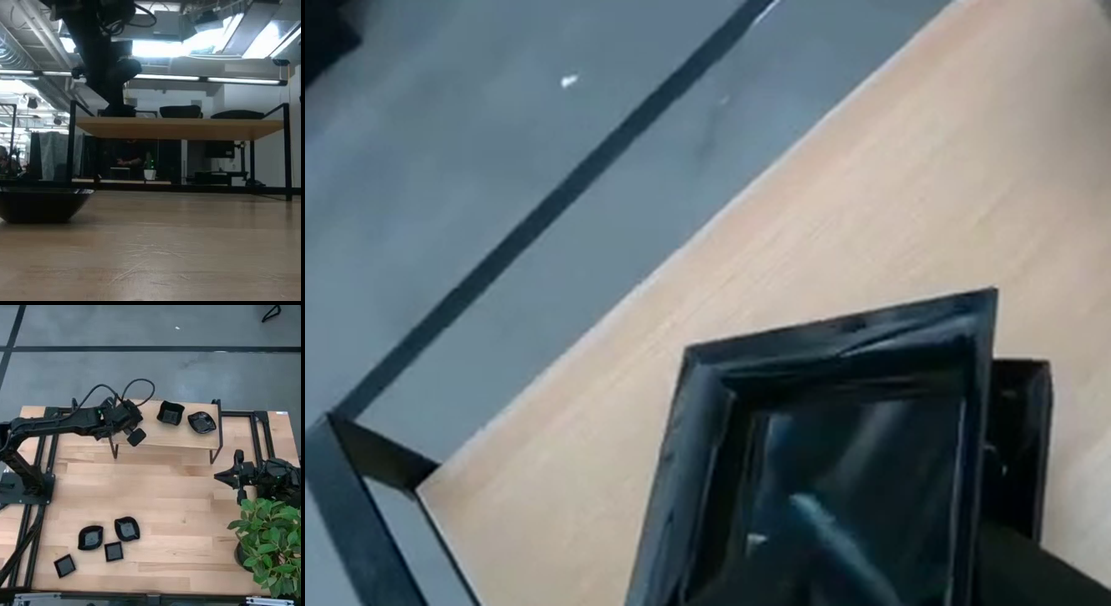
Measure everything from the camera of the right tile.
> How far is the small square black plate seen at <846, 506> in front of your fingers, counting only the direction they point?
8 mm
